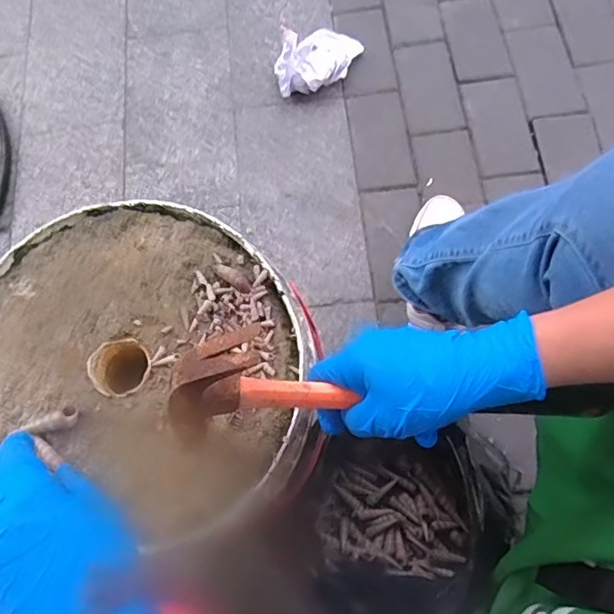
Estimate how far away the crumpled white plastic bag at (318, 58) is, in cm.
84.6
